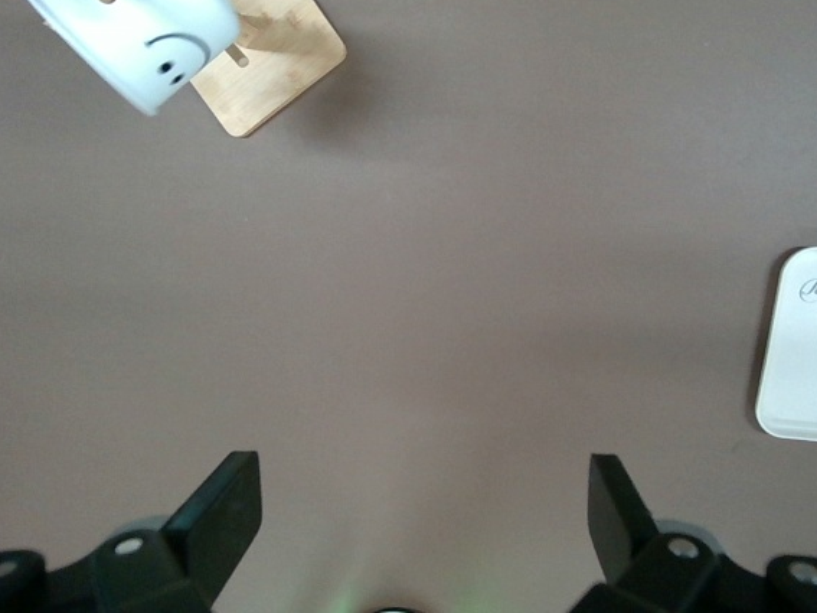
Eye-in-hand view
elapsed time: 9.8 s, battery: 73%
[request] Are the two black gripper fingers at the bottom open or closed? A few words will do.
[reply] Open, spread wide apart
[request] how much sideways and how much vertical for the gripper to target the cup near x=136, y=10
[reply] Left by 16.6 centimetres / up by 19.2 centimetres
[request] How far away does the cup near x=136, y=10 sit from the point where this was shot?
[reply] Approximately 30.0 centimetres
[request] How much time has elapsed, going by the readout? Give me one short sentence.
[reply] The elapsed time is 9.8 s.
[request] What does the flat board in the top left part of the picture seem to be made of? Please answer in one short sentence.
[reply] It seems to be made of light-coloured wood or bamboo.
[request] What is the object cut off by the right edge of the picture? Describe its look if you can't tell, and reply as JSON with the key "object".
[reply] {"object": "flat white item with rounded corners and a small dark logo"}
